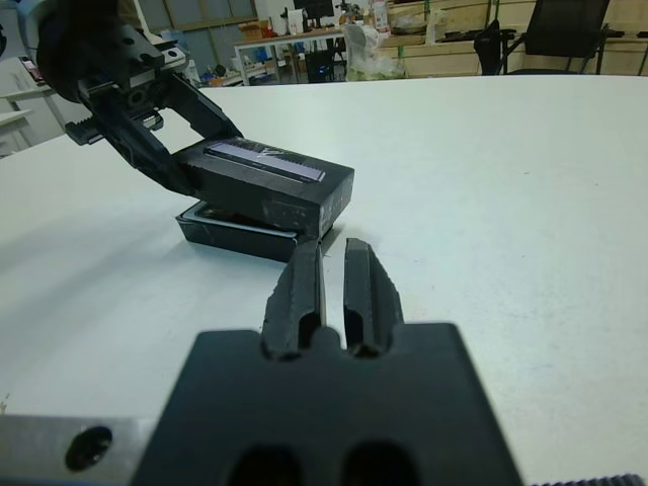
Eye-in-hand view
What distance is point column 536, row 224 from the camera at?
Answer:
Roughly 19.9 centimeters.
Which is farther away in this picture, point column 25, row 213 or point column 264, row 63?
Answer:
The farther one is point column 264, row 63.
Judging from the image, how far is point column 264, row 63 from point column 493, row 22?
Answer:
About 271.3 centimeters apart.
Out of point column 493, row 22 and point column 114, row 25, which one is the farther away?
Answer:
Point column 493, row 22, by depth.
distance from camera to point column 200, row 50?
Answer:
It's roughly 376.7 centimeters from the lens.
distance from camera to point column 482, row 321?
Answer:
Close to 14.5 centimeters.
